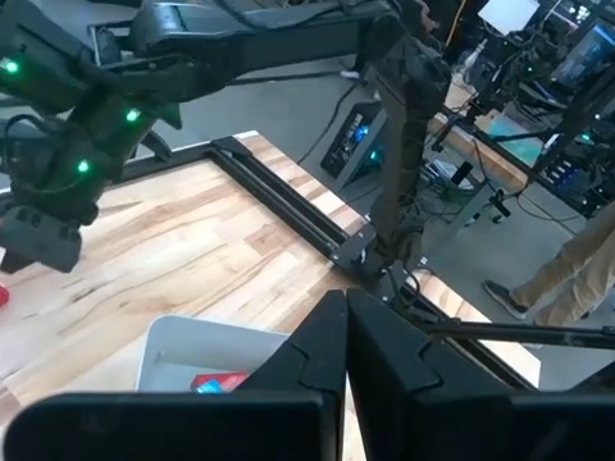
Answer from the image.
the surface at <342, 387> z distance from camera: 6.1 cm
the surface at <320, 254> distance from viewpoint: 73.3 cm
the surface at <147, 334> observed depth: 38.4 cm
distance camera to the surface at <546, 301>: 245.7 cm
depth reading for the surface at <51, 215>: 35.2 cm
depth reading for the surface at <303, 158>: 277.6 cm
the surface at <320, 254> to the surface at <546, 301> dist: 226.0 cm
